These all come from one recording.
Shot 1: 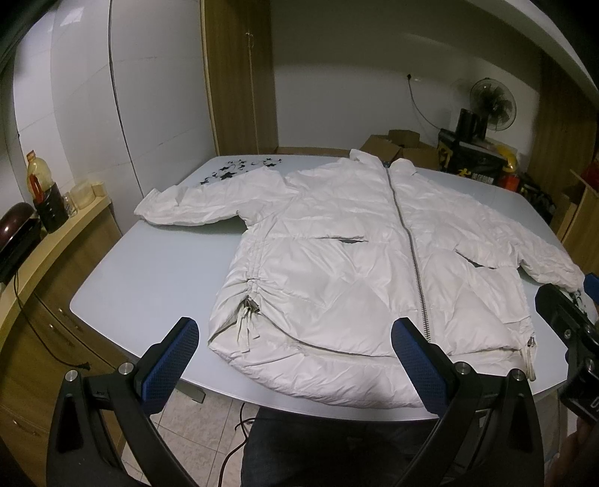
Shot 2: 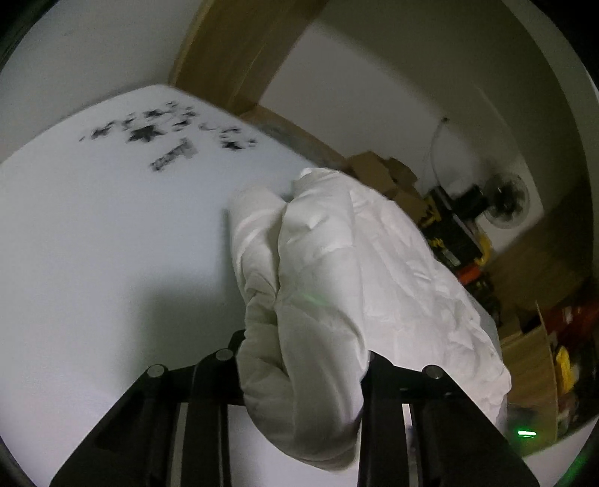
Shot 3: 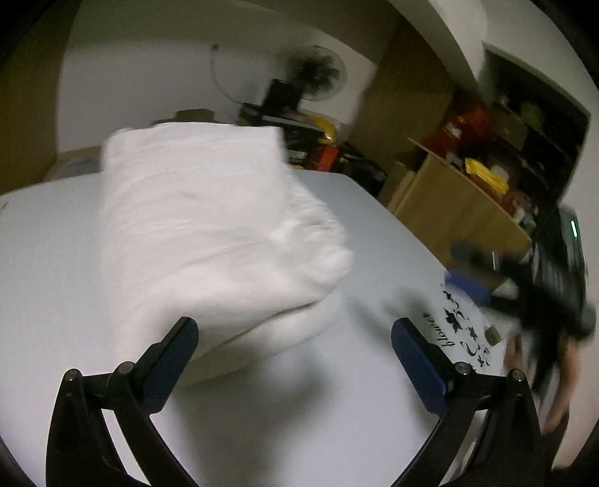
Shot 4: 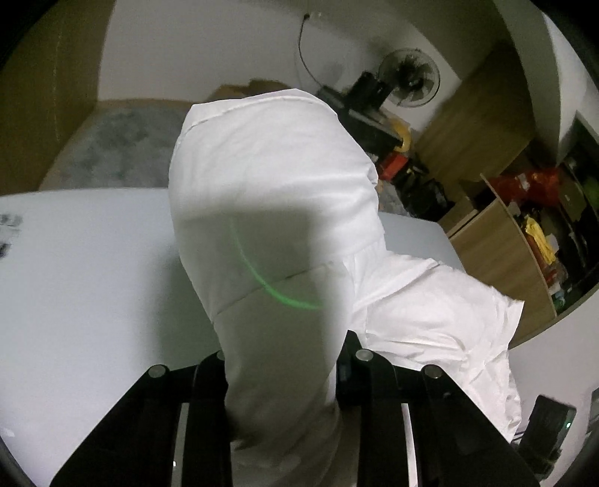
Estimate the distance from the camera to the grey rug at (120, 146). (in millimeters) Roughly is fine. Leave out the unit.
747

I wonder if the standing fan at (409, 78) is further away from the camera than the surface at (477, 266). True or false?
false

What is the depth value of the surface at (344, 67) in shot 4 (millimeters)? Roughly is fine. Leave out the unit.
1218

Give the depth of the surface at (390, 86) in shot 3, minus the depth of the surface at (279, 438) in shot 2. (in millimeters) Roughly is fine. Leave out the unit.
1643

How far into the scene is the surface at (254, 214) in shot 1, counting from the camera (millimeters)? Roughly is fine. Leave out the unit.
536

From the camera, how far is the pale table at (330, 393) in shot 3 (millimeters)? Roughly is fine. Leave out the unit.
204

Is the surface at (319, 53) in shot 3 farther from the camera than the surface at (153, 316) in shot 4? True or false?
true

